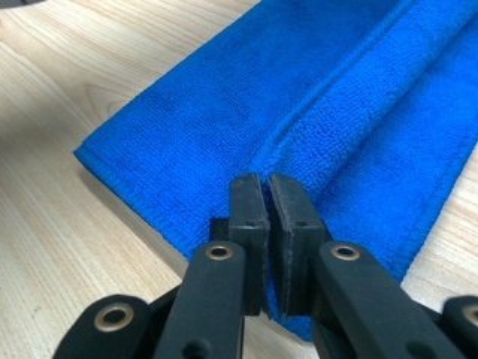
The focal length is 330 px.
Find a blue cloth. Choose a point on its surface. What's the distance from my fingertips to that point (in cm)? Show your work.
Where the fingertips would meet: pixel (259, 204), depth ≈ 11.2 cm
Blue cloth: pixel (338, 93), depth ≈ 13.8 cm
Forward = object depth − fingertip depth = 13.8 − 11.2 = 2.6 cm
Right of the fingertips ≈ 3.6 cm
Down from the fingertips ≈ -4.5 cm
Distance = √(forward² + right² + down²) = √(2.6² + 3.6² + (-4.5)²) = 6.3 cm
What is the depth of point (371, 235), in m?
0.111
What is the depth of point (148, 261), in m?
0.139
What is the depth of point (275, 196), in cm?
9.3
